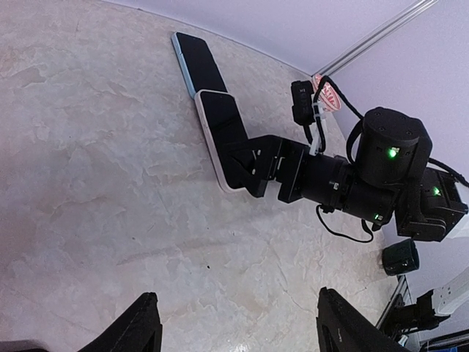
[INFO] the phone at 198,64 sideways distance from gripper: Left 59 millimetres
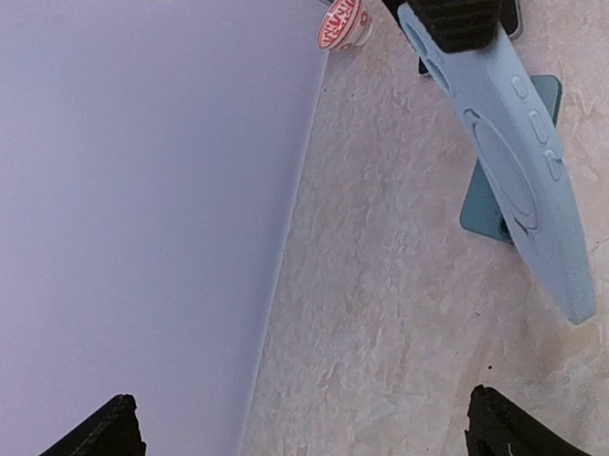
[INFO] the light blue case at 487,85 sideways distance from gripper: Right 53 millimetres
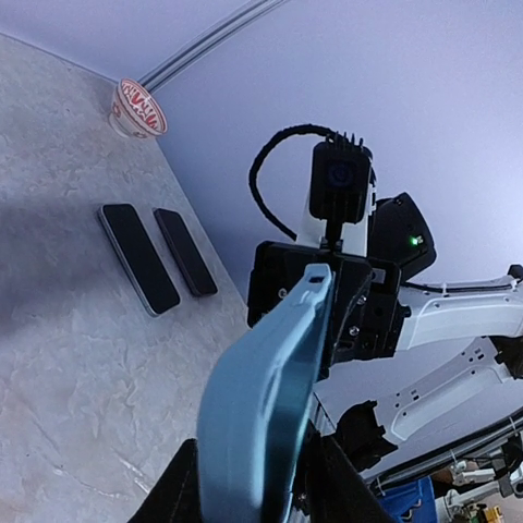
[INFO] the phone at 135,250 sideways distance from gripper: Left 142 millimetres
